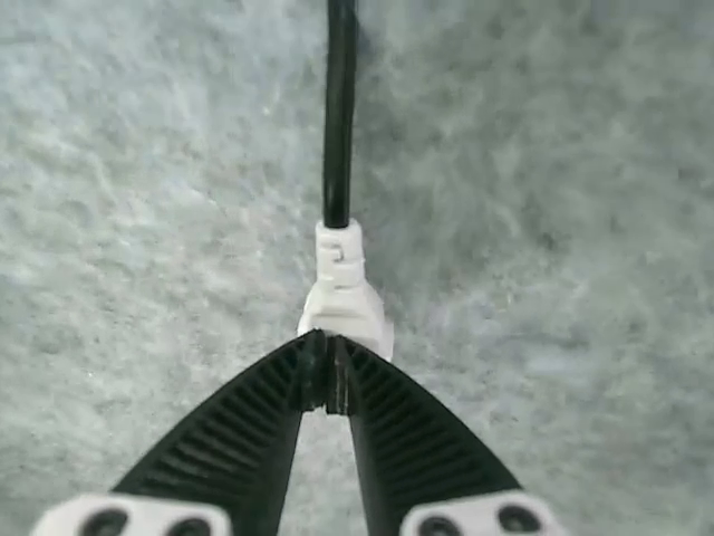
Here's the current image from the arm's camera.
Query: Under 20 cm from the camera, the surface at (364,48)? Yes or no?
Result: Yes.
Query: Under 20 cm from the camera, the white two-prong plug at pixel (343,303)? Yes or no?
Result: Yes.
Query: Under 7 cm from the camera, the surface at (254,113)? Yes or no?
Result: No.
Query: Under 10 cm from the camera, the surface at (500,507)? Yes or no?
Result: Yes.
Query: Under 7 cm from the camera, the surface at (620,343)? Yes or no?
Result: No.
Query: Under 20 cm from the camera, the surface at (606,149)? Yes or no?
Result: Yes.
